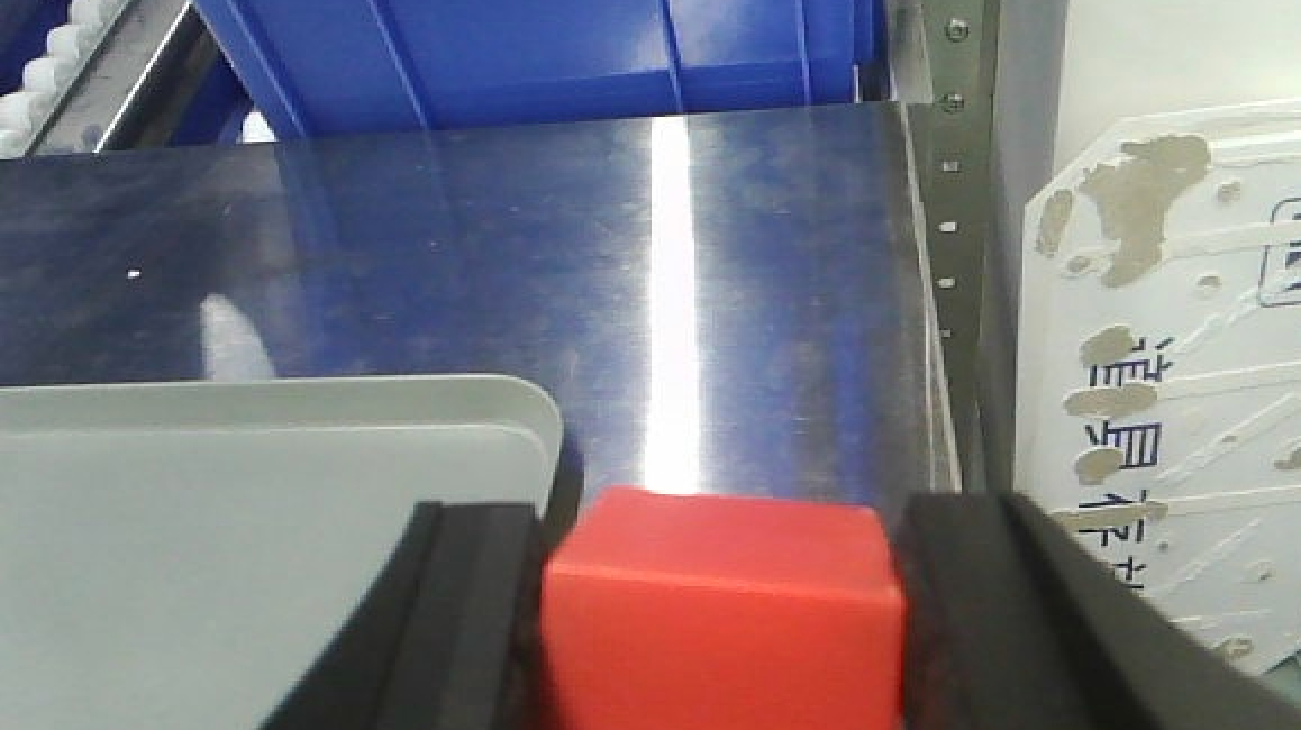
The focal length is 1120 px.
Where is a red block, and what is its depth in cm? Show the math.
Position in the image: (722, 634)
Edges: (544, 667), (897, 680)
Apparent size = √((897 − 544)² + (680 − 667)²) = 353 px
Actual size ≈ 3.2 cm
Distance from the camera = focal length × actual size / apparent size = 1120 × 3.2 / 353 = 10.2 cm
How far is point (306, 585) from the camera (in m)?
0.352
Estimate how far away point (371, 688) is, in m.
0.085
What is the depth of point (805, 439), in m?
0.375
